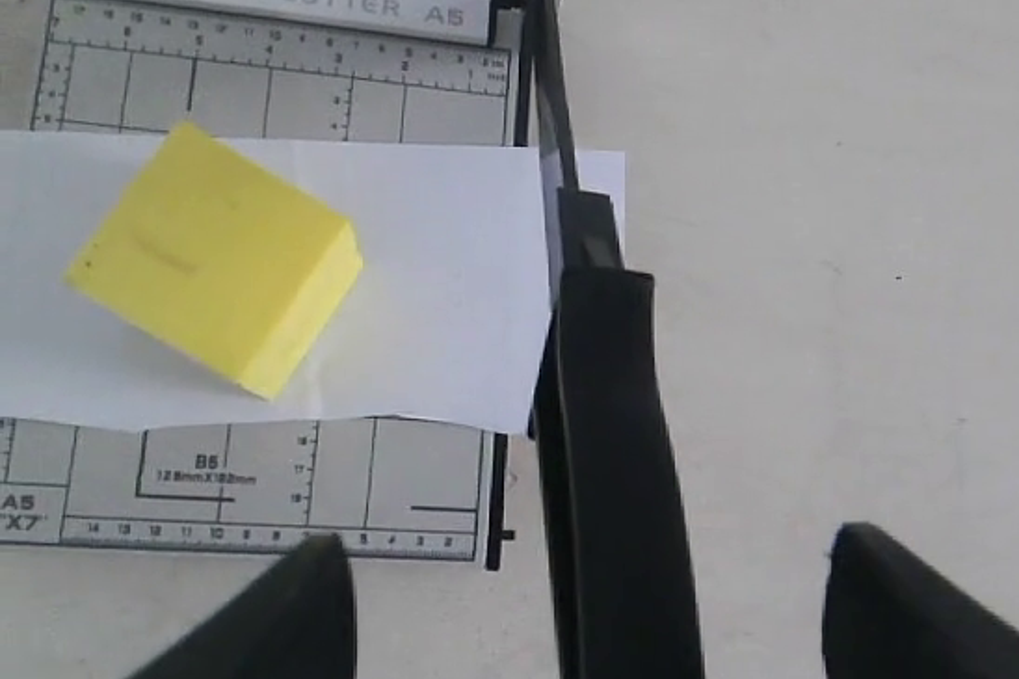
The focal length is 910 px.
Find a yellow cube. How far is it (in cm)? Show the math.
Location: (229, 265)
Edges: (121, 199), (326, 323)
Apparent span = √((326 - 121)² + (323 - 199)²) = 240 px
Actual span ≈ 7.6 cm
Distance from the camera = focal length · actual span / apparent span = 910 · 7.6 / 240 = 28.8 cm
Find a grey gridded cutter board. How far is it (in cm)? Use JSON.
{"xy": [402, 488], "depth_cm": 33.2}
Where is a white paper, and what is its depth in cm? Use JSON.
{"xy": [436, 339], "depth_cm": 34.2}
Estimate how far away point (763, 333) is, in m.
0.40
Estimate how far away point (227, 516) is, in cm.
32.2
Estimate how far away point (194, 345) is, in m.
0.27
